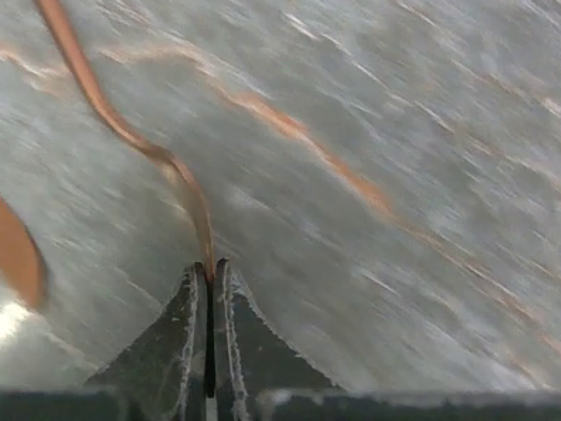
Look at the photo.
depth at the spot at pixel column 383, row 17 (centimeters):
18.8
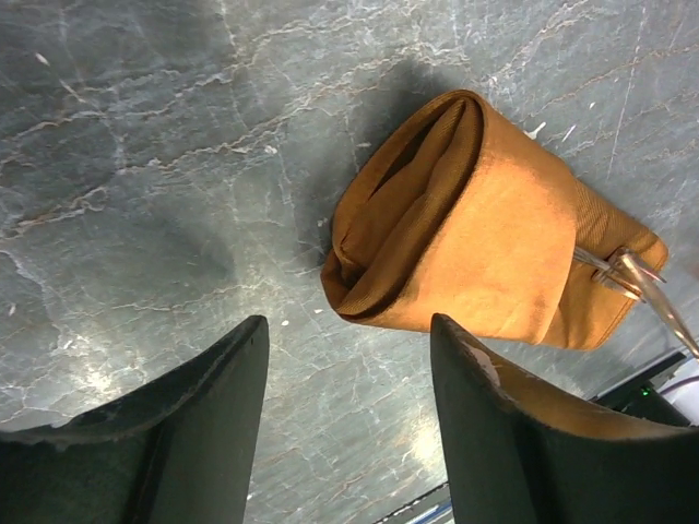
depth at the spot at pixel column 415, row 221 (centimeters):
13.7
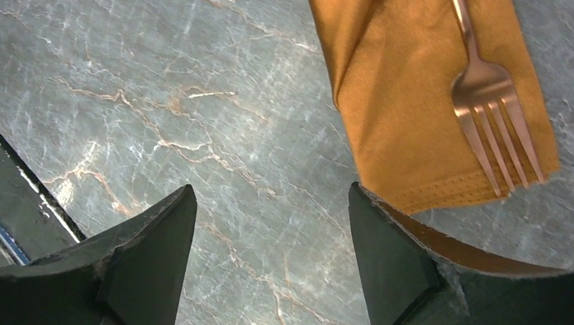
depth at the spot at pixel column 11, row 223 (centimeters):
29.8
